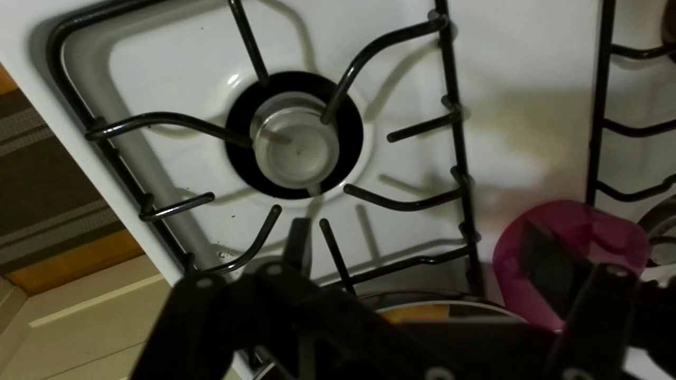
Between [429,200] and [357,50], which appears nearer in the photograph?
[357,50]

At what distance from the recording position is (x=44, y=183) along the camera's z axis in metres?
1.23

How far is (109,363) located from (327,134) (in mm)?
1205

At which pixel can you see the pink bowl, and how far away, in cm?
(573,214), 31.7 cm

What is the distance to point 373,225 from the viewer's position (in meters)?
0.34

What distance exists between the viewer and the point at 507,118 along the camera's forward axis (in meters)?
0.28

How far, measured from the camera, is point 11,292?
1372mm

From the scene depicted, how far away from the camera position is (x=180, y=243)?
1.006ft

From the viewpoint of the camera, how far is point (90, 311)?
1.30 metres

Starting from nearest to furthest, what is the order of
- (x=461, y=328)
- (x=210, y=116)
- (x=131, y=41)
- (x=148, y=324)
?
1. (x=461, y=328)
2. (x=131, y=41)
3. (x=210, y=116)
4. (x=148, y=324)

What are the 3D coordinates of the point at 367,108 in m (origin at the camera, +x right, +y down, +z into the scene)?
(0.020, -0.060, 0.281)

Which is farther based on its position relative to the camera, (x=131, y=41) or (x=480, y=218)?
(x=480, y=218)

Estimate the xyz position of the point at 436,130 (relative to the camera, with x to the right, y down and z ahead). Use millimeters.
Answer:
(73, -47, 295)

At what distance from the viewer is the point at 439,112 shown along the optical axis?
0.945ft

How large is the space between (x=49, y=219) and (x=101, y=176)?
4.338ft

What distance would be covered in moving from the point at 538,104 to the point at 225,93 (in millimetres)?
219

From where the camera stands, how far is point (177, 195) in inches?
11.61

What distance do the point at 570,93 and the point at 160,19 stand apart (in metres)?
0.28
